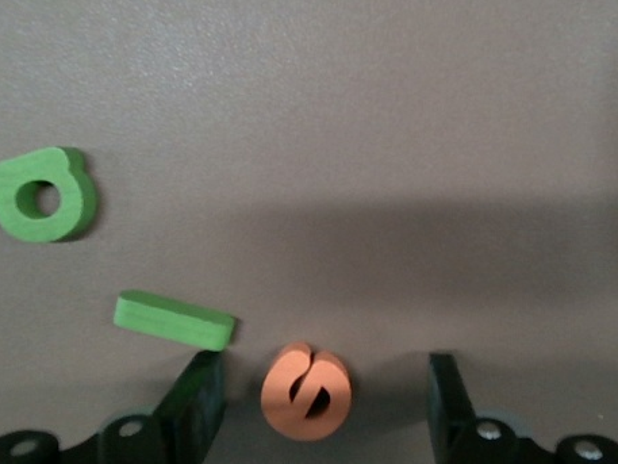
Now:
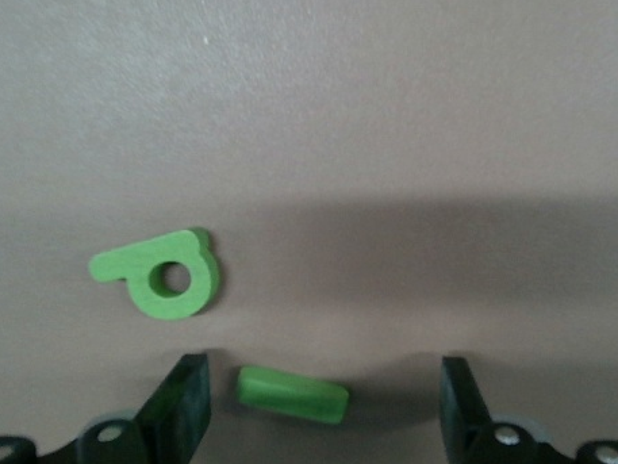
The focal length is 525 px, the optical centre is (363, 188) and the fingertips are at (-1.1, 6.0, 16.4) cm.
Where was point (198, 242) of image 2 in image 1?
[67, 160]
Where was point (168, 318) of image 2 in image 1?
[37, 241]
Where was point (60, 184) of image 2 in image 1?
out of view
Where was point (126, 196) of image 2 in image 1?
out of view
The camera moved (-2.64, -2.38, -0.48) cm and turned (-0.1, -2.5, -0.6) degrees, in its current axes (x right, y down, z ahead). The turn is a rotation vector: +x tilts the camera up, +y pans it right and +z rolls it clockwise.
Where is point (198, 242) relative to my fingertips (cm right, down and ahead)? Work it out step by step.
Same point in image 1: (67, 160)
Lens distortion: small
Corrected for the turn = (67, 160) rotated by (0.1, 2.5, 0.6) degrees = (97, 157)
Parallax in x = 97 - 198 = -101 px
Pixels from centre = 97 - 363 = -266 px
Depth = (focal length * move right - pixels from centre * move ahead) / parallax = (525 * (-2.64) - (-266) * (-0.48)) / (-101) = (-1386 - 127.68) / (-101) = -1513.68 / (-101) = 15.0 cm
Right of the camera = (x - centre x) * depth / focal length = (198 - 363) * 15.0 / 525 = -4.7 cm
Down from the camera = (y - centre y) * depth / focal length = (242 - 188) * 15.0 / 525 = 1.5 cm
Offset = (right, down, depth) - fingertips = (-4.7, 1.5, 15.0) - (-1.1, 6.0, 16.4) = (-3.6, -4.5, -1.4) cm
Would closing now pinch that exact spot? no
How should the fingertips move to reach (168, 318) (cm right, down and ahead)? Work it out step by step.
Same point in image 1: (37, 241)
Lens distortion: small
Corrected for the turn = (37, 241) rotated by (0.1, 2.5, 0.6) degrees = (67, 236)
Parallax in x = 67 - 168 = -101 px
Pixels from centre = 67 - 363 = -296 px
Depth = (focal length * move right - pixels from centre * move ahead) / parallax = (525 * (-2.64) - (-296) * (-0.48)) / (-101) = (-1386 - 142.08) / (-101) = -1528.08 / (-101) = 15.1 cm
Right of the camera = (x - centre x) * depth / focal length = (168 - 363) * 15.1 / 525 = -5.6 cm
Down from the camera = (y - centre y) * depth / focal length = (318 - 188) * 15.1 / 525 = 3.7 cm
Offset = (right, down, depth) - fingertips = (-5.6, 3.7, 15.1) - (-1.1, 6.0, 16.4) = (-4.5, -2.3, -1.3) cm
Would closing now pinch that exact spot? no
